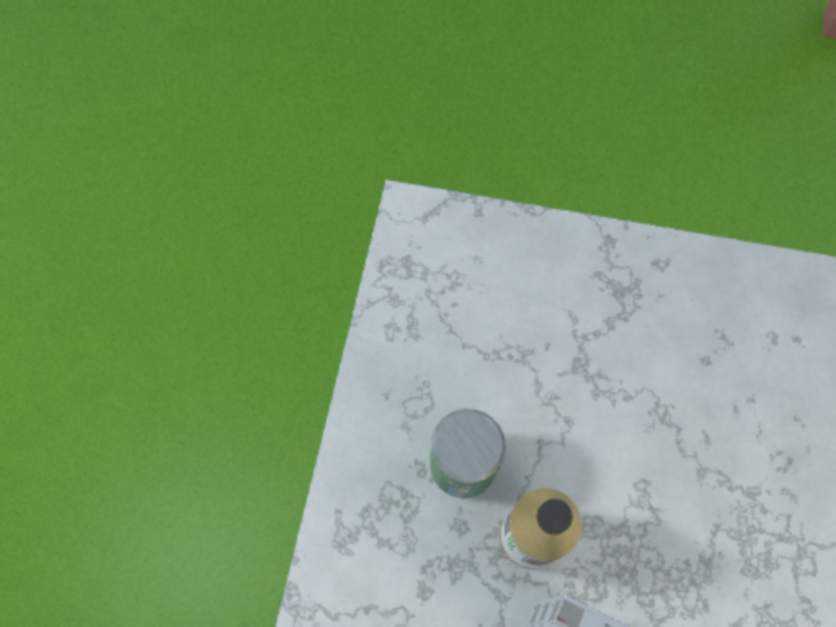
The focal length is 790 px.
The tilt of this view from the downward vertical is 22°.
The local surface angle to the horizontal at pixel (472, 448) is 0°.
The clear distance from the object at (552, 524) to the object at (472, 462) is 0.035 metres.
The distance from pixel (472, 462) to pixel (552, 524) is 0.112 metres.
